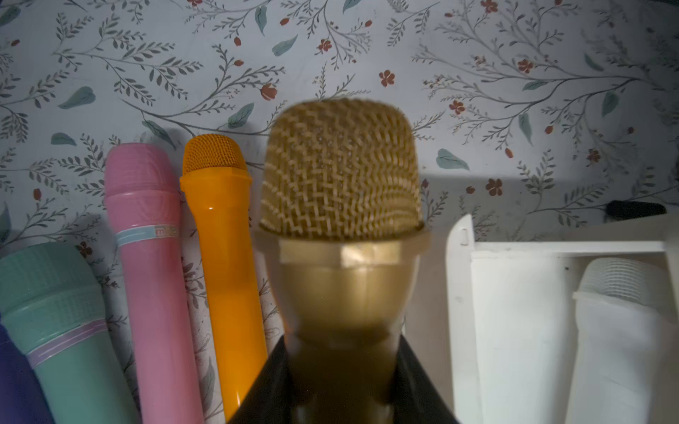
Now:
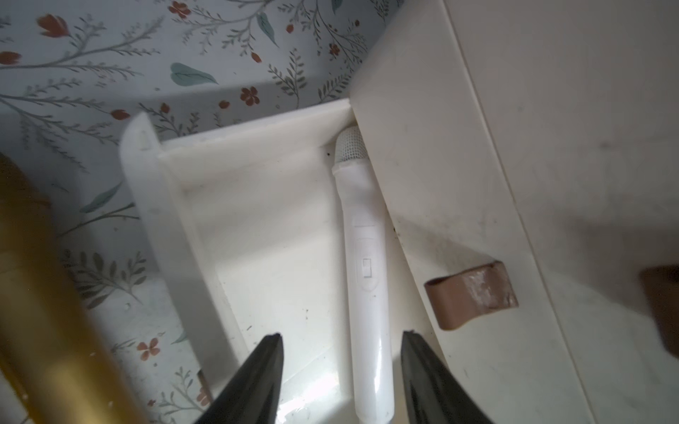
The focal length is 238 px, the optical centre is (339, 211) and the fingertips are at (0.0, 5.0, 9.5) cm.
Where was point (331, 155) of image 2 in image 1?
[573, 273]
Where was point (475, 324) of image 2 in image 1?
out of view
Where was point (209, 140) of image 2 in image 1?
[512, 251]
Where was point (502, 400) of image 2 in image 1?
out of view
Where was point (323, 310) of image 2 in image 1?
out of view
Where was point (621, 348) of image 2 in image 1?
out of view
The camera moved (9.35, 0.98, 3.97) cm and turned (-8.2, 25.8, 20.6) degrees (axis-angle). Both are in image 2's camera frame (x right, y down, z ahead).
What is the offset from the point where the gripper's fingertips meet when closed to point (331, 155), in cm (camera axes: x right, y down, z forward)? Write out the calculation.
In image 1: (573, 273)
Lens distortion: small
With the camera's turn undone = (573, 273) rotated by (8.2, -25.8, -20.6) degrees = (420, 179)
Disparity in x = 420 - 331 = 89 px
Pixels from centre = 420 - 339 = 81 px
Depth = (focal length × move right - pixels from centre × move ahead) / disparity = (238 × 9.35 - 81 × 3.97) / 89 = (2225.3 - 321.57) / 89 = 1903.73 / 89 = 21.4 cm
Right of the camera ≈ -0.7 cm
Down from the camera ≈ -4.7 cm
From the fingertips = (right, down, depth) - fingertips = (-0.7, -4.7, 21.4) - (0.0, 5.0, 9.5) = (-0.7, -9.7, 11.9) cm
If I closed now, would that point be between the fingertips? no
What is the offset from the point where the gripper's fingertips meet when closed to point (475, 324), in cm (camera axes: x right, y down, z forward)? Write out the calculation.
In image 1: out of view, so can't triangulate
Depth by eye ≈ 12.7 cm
Right of the camera ≈ 7.3 cm
Down from the camera ≈ 5.6 cm
From the fingertips = (right, down, depth) - fingertips = (7.3, 5.6, 12.7) - (0.0, 5.0, 9.5) = (7.3, 0.6, 3.2) cm
If I closed now, would that point be between the fingertips? no
